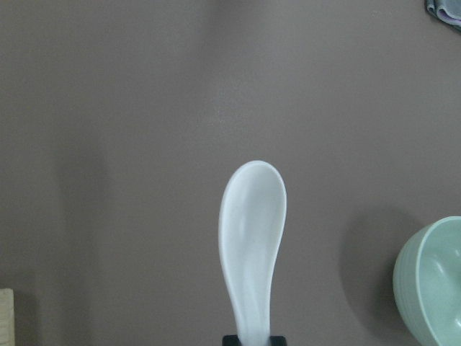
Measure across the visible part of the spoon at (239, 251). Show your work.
True size ≈ 3.0 cm
Edge pixels: (219, 249), (276, 256)
Size in pixels = sqrt((276 - 219)^2 + (256 - 249)^2) = 57 px
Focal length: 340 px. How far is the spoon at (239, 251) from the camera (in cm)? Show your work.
Distance = focal length * true size / size in pixels = 340 * 3.0 / 57 = 17.9 cm
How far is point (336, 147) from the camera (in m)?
0.36
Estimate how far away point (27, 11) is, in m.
0.29
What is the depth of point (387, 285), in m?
0.33
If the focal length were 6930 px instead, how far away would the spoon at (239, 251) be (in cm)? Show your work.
Distance = focal length * true size / size in pixels = 6930 * 3.0 / 57 = 364.7 cm
